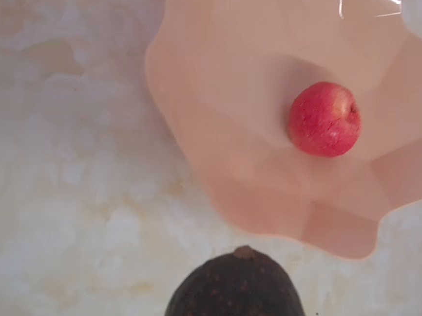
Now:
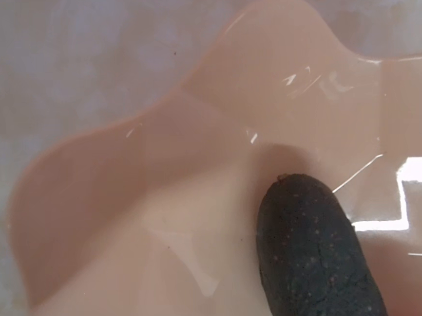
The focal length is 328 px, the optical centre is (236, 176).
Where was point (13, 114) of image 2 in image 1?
out of view
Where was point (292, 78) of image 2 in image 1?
out of view
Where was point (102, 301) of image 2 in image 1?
[192, 30]
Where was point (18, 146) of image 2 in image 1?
out of view
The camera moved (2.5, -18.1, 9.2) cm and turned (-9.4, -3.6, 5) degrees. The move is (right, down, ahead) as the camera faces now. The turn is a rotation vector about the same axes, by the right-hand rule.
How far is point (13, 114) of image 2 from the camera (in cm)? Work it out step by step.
In image 1: out of view, so can't triangulate
Estimated depth: about 15.4 cm
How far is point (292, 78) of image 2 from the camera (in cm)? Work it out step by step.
In image 1: out of view, so can't triangulate
Estimated depth: about 13.6 cm
